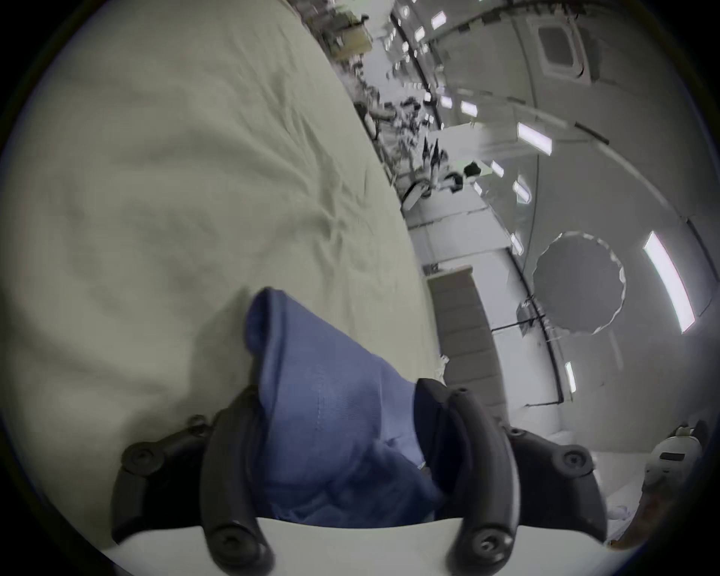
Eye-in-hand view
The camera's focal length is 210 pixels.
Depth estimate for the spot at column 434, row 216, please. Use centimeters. 363.3
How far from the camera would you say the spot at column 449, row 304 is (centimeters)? 134.9
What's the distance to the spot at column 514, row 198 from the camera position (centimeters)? 690.0
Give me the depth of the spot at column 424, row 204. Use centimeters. 395.9
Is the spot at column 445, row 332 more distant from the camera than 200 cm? no
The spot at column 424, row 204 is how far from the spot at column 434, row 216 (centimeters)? 50.2
